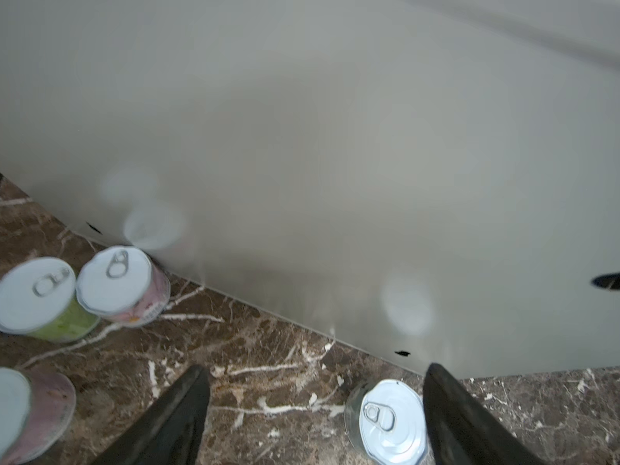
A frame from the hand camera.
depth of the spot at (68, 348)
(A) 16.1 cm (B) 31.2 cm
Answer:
B
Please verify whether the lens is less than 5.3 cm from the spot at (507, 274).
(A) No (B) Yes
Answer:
A
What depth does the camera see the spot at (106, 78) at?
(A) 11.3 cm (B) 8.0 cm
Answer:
A
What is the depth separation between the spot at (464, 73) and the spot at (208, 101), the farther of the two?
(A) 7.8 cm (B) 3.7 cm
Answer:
B
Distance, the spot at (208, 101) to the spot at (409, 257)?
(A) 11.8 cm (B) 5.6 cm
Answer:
A
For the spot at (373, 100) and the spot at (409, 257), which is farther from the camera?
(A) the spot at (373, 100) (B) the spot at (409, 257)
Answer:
B
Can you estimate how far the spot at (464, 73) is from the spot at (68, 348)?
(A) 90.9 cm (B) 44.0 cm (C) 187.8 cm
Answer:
B
